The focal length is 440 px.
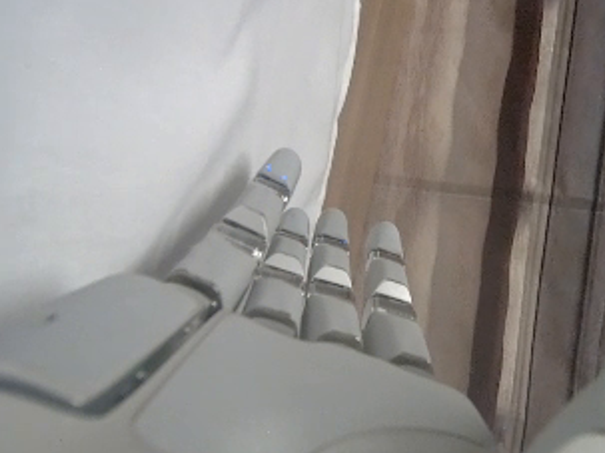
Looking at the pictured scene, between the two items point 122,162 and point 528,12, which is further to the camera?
point 528,12

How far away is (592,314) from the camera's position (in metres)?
0.459

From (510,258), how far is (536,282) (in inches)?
1.54

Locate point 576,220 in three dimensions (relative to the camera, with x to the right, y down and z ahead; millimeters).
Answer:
(316, -7, 468)

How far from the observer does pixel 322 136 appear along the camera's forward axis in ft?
0.939

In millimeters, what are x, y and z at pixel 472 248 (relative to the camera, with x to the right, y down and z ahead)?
(205, 25, 508)

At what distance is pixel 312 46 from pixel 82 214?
166 mm

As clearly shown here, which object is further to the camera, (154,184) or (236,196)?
(236,196)

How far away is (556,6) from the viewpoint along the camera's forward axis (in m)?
0.487

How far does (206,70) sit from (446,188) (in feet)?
1.392

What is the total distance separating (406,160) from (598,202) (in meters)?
0.227

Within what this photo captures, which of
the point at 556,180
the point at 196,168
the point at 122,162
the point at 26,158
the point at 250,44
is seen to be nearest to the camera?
the point at 26,158

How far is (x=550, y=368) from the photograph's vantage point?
0.471m

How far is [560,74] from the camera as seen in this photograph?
1.578ft

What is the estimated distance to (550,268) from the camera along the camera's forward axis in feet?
1.566

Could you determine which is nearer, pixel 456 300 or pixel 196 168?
pixel 196 168

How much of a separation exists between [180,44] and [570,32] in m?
0.510

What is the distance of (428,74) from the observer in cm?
54.4

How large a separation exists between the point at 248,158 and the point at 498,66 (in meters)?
0.436

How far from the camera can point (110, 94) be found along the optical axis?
4.64 inches

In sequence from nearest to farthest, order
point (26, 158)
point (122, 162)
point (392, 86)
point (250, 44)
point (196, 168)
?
point (26, 158)
point (122, 162)
point (196, 168)
point (250, 44)
point (392, 86)

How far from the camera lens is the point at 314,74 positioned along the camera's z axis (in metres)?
0.254

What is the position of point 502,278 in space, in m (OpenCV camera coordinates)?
(0.238, 0.057, 0.494)
